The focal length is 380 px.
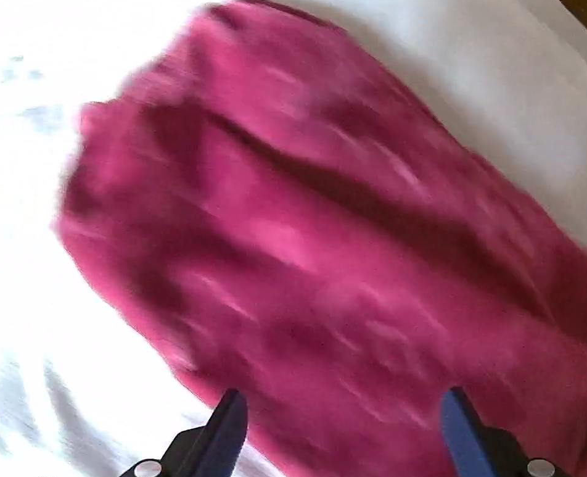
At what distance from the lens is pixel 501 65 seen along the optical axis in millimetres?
369

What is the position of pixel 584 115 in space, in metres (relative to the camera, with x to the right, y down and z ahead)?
(0.393, -0.192, 0.395)

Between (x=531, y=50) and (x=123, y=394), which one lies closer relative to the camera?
(x=123, y=394)

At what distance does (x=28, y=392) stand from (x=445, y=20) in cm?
52.7

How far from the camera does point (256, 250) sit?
228 millimetres

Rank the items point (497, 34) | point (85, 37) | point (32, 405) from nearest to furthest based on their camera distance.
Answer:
point (32, 405), point (85, 37), point (497, 34)

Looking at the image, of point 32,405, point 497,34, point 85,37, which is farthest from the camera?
point 497,34

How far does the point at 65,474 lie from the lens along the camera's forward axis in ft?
0.605

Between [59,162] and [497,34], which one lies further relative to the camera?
[497,34]

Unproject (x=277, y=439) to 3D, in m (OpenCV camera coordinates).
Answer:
(-0.012, 0.114, 0.197)

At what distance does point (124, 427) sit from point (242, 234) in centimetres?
14.7

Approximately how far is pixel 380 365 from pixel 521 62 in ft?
1.377

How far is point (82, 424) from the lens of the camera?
201 mm

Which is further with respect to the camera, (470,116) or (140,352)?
(470,116)

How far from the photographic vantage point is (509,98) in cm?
35.5

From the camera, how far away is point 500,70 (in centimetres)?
36.5

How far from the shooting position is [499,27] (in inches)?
15.39

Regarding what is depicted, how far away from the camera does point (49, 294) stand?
8.90 inches

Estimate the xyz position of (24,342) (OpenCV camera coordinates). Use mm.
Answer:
(-194, 62, 211)

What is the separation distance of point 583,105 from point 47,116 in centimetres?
63.6

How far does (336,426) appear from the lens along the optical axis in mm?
204

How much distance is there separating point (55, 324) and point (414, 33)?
41.0 cm

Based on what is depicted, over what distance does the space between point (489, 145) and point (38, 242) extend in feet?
1.298
